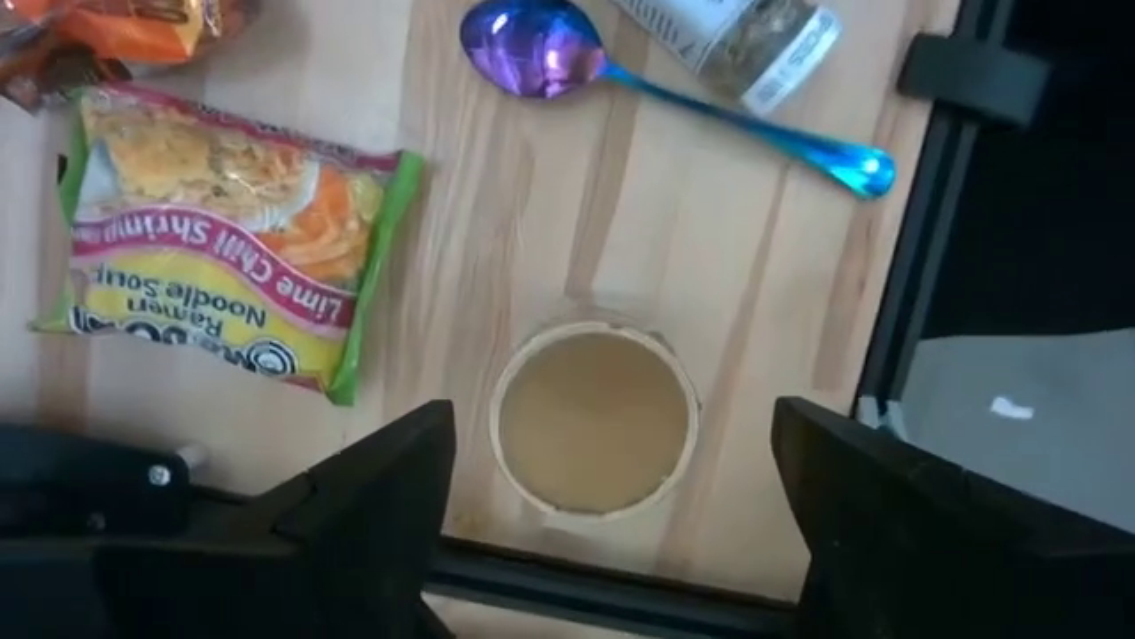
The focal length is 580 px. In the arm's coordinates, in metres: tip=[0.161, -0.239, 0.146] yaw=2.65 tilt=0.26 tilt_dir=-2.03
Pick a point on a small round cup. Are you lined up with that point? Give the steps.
Small round cup: at (591, 421)
Spot straight below the gripper: (610, 379)
Gap right in the picture ~ -0.005 m
Gap up in the picture ~ -0.012 m
Picture right, in the arm's axes = (cos(yaw), sin(yaw)) = (cos(2.65), sin(2.65)) = (-0.882, 0.472)
Picture up, in the arm's axes = (-sin(yaw), cos(yaw)) = (-0.472, -0.882)
Move = gap right * picture right + gap up * picture up = -0.005 * (-0.882, 0.472) + (-0.012) * (-0.472, -0.882) = (0.010, 0.008) m
New position = tip + move = (0.161, -0.239) + (0.010, 0.008) = (0.171, -0.231) m
Distance to move = sqrt(0.010**2 + 0.008**2) = 0.013 m
Lined up (within 0.02 m)? 0.013 < 0.02, so yes
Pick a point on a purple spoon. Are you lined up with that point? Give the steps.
Purple spoon: at (531, 43)
Spot straight below the gripper: (610, 379)
Gap right in the picture ~ -0.028 m
Gap up in the picture ~ 0.124 m
Picture right, in the arm's axes = (cos(yaw), sin(yaw)) = (cos(2.65), sin(2.65)) = (-0.882, 0.472)
Picture up, in the arm's axes = (-sin(yaw), cos(yaw)) = (-0.472, -0.882)
Move = gap right * picture right + gap up * picture up = -0.028 * (-0.882, 0.472) + 0.124 * (-0.472, -0.882) = (-0.034, -0.123) m
New position = tip + move = (0.161, -0.239) + (-0.034, -0.123) = (0.127, -0.362) m
Distance to move = sqrt((-0.034)**2 + (-0.123)**2) = 0.128 m
Lined up (within 0.02 m)? 0.128 >= 0.02, so no
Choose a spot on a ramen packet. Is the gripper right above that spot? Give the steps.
Ramen packet: at (226, 240)
Spot straight below the gripper: (610, 379)
Gap right in the picture ~ -0.147 m
Gap up in the picture ~ 0.043 m
Picture right, in the arm's axes = (cos(yaw), sin(yaw)) = (cos(2.65), sin(2.65)) = (-0.882, 0.472)
Picture up, in the arm's axes = (-sin(yaw), cos(yaw)) = (-0.472, -0.882)
Move = gap right * picture right + gap up * picture up = -0.147 * (-0.882, 0.472) + 0.043 * (-0.472, -0.882) = (0.109, -0.107) m
New position = tip + move = (0.161, -0.239) + (0.109, -0.107) = (0.270, -0.346) m
Distance to move = sqrt(0.109**2 + (-0.107)**2) = 0.153 m
Lined up (within 0.02 m)? 0.153 >= 0.02, so no
